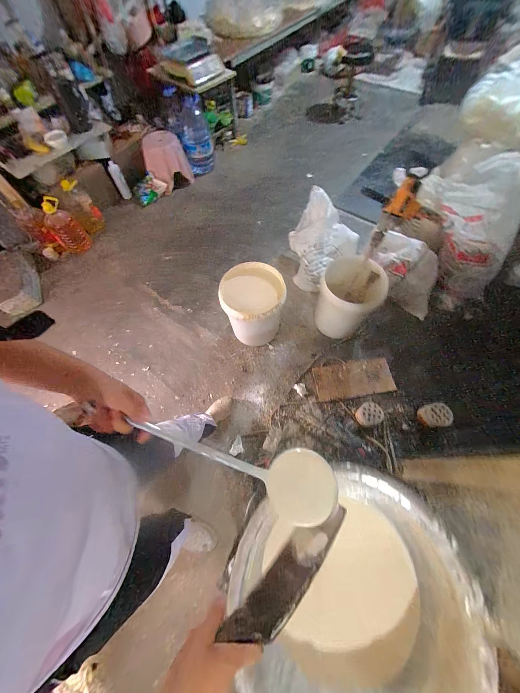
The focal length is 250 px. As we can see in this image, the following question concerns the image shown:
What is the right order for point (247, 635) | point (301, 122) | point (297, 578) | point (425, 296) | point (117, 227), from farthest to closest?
point (301, 122) > point (117, 227) > point (425, 296) > point (297, 578) > point (247, 635)

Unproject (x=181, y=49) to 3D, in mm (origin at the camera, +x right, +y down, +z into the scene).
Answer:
(-439, -1660, 1371)

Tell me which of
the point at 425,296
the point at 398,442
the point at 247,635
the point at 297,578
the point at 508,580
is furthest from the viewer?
the point at 425,296

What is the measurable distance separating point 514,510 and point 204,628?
23.45 inches

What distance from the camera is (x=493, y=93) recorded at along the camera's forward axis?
116.7 cm

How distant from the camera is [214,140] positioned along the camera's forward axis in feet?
6.522

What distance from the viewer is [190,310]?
1468 mm

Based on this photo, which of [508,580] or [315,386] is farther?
[315,386]

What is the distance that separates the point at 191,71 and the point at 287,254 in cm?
118.9

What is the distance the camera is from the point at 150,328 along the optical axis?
1.421 metres

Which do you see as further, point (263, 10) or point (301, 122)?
point (301, 122)

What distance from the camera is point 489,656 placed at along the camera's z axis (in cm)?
38.0

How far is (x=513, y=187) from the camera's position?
1.028 metres

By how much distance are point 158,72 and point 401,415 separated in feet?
7.888

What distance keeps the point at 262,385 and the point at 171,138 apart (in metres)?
1.701

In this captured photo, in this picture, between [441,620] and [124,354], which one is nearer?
[441,620]

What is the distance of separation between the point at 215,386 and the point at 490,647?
3.632ft

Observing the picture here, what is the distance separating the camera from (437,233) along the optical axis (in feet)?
4.154

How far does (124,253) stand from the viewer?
4.777 ft

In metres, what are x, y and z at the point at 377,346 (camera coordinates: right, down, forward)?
(0.633, -0.001, 1.325)

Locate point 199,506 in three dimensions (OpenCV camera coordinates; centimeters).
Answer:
(-25.6, 67.9, 104.0)

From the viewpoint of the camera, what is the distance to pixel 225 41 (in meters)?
1.592

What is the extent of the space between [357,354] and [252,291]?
654 mm
